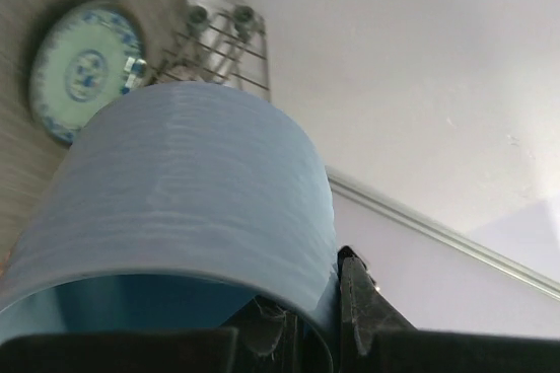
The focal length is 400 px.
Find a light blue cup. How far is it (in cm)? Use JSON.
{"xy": [186, 208], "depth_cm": 8.9}
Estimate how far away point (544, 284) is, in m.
0.957
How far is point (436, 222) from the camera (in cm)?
94.7
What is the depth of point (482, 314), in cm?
94.5
